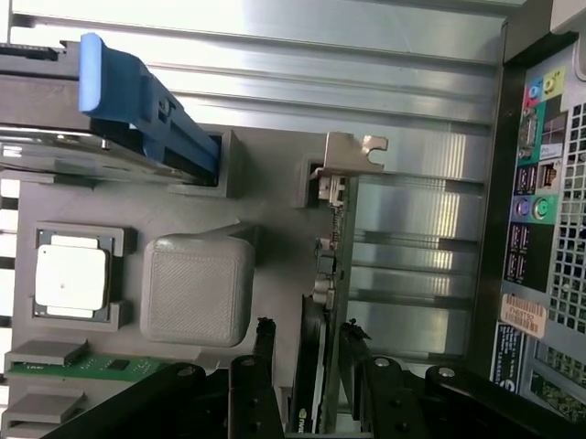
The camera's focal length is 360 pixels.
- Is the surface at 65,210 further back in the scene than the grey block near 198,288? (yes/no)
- yes
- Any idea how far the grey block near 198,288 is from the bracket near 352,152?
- I'd say 2.4 in.
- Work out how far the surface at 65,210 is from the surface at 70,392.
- About 4.7 in apart.
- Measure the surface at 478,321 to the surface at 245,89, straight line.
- Around 8.4 in.
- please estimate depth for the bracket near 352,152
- I'd say 4.5 in.
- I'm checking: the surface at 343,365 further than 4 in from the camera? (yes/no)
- yes
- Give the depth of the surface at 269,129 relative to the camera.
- 9.2 in, roughly.
